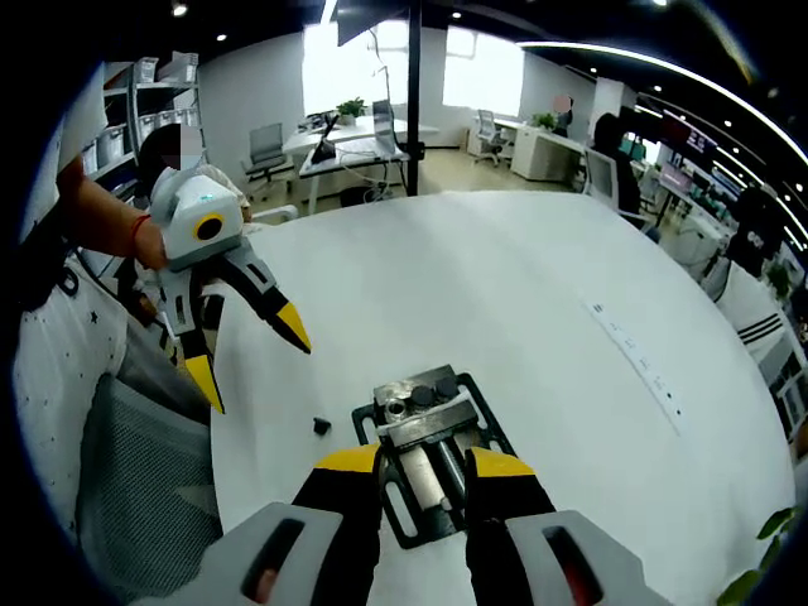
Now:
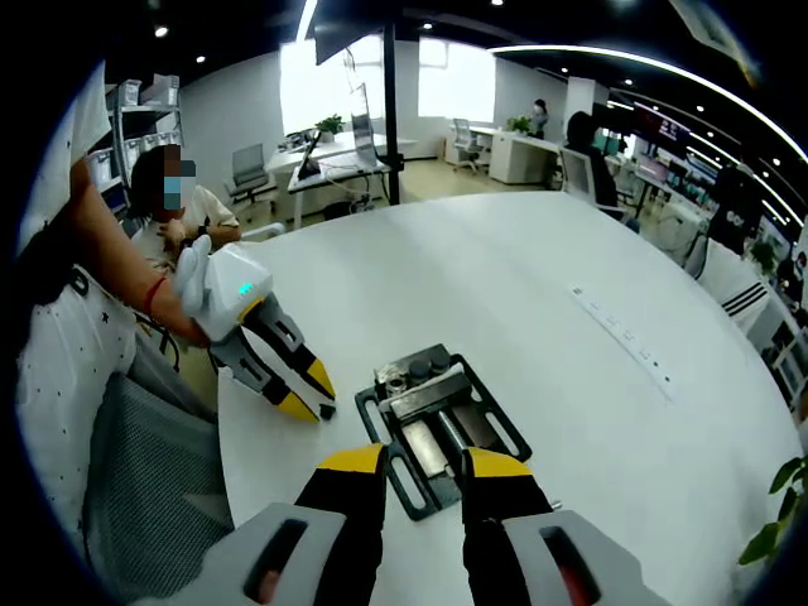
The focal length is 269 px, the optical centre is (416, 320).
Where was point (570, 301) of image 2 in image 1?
[589, 318]
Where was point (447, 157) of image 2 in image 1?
[469, 147]
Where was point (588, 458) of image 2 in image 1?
[589, 495]
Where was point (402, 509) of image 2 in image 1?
[394, 537]
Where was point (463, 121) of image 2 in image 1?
[488, 113]
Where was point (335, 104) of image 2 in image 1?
[357, 87]
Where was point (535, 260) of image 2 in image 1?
[556, 270]
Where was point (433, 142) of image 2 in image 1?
[456, 131]
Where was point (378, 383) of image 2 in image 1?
[377, 404]
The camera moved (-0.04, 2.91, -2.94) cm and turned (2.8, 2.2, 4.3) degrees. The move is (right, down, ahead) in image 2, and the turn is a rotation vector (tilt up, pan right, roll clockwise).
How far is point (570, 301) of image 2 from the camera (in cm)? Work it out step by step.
In image 1: (589, 318)
Lens distortion: too large to triangulate
Estimated depth ≈ 41.0 cm
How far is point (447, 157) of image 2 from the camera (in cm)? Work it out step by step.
In image 1: (469, 147)
Lens distortion: too large to triangulate
Estimated depth ≈ 380.3 cm
